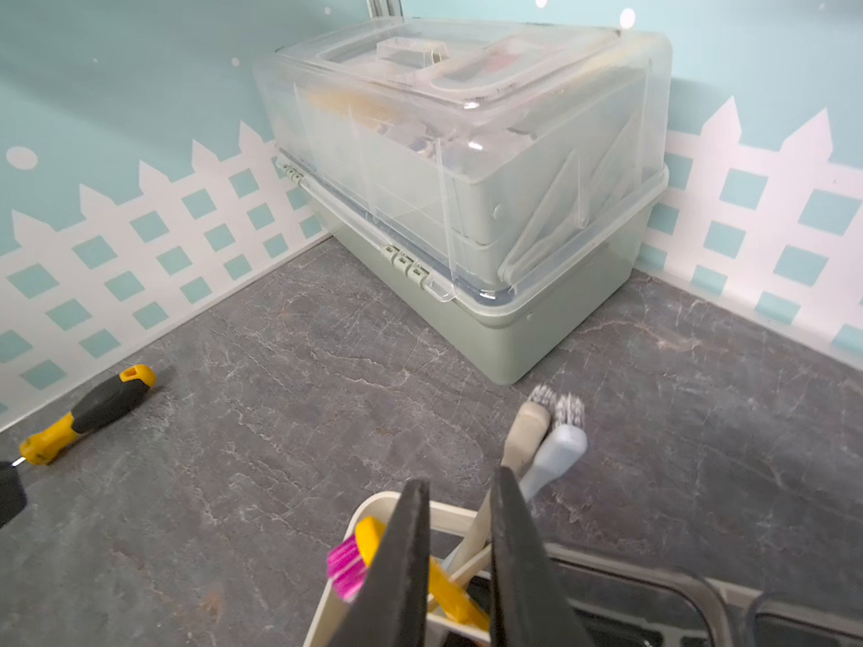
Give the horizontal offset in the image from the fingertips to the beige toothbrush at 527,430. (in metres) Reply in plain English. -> Centering the tool tip on the beige toothbrush at 527,430 calls for a sideways translation of 0.023m to the right.
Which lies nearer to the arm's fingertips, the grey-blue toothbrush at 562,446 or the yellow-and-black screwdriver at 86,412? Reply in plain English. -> Of the yellow-and-black screwdriver at 86,412 and the grey-blue toothbrush at 562,446, the fingertips are closer to the grey-blue toothbrush.
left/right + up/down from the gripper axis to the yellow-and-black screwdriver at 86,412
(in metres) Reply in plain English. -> The alignment correction needed for the yellow-and-black screwdriver at 86,412 in the gripper's own frame is 0.339m to the left and 0.168m down.
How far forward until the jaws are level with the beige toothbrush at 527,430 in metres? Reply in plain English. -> The approach depth from the fingertips to the beige toothbrush at 527,430 is about 0.029m.
